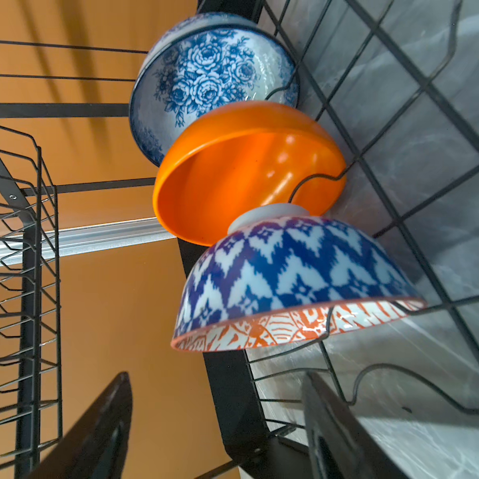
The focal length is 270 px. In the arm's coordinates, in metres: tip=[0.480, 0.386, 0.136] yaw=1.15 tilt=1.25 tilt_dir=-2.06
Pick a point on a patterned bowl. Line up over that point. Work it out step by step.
Patterned bowl: at (215, 62)
Going straight down, the gripper lands at: (437, 313)
Offset right in the picture: about -0.152 m
Offset up in the picture: about 0.115 m
Picture right, in the arm's axes = (cos(yaw), sin(yaw)) = (cos(1.15), sin(1.15)) = (0.408, 0.913)
Picture up, in the arm's axes = (-sin(yaw), cos(yaw)) = (-0.913, 0.408)
Move = offset right * picture right + offset up * picture up = -0.152 * (0.408, 0.913) + 0.115 * (-0.913, 0.408) = (-0.167, -0.092) m
Goal = tip + move = (0.480, 0.386) + (-0.167, -0.092) = (0.313, 0.294) m
Length of the move = sqrt((-0.167)^2 + (-0.092)^2) = 0.191 m
Lined up before the move (within 0.02 m)? 0.191 >= 0.02, so no
